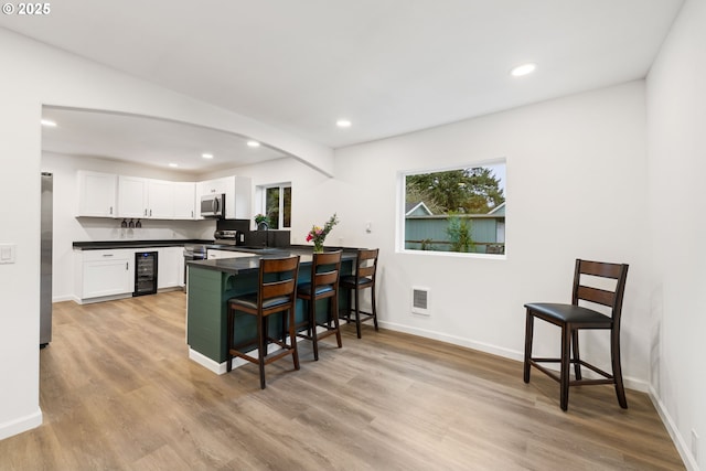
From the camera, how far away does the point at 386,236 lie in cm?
383

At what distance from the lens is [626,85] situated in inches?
94.8

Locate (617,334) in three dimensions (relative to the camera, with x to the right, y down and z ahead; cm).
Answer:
(180, 68, 208)

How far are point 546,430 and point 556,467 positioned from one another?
1.05ft

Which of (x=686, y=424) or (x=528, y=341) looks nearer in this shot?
(x=686, y=424)

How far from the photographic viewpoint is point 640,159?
7.73ft

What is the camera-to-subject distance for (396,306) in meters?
3.73

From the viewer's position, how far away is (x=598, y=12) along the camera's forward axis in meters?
1.66

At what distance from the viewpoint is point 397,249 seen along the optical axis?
3.78 m

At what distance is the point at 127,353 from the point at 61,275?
3286 mm

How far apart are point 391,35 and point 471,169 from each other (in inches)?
76.3

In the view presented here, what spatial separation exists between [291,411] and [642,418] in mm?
2318

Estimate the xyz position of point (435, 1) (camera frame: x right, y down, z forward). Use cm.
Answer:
(43, -122, 159)

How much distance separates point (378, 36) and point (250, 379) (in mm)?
2674

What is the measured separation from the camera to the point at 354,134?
3.73m

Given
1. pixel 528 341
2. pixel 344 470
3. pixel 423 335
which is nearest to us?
pixel 344 470

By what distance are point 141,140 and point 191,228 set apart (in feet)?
9.32

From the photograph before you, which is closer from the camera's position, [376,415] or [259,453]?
[259,453]

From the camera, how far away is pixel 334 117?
10.5ft

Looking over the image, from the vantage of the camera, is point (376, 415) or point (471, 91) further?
point (471, 91)

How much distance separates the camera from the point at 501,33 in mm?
1835

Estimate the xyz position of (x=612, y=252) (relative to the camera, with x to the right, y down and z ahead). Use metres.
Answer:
(2.10, 0.13, 2.46)

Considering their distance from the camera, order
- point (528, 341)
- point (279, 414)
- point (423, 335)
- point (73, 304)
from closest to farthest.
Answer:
point (279, 414)
point (528, 341)
point (423, 335)
point (73, 304)
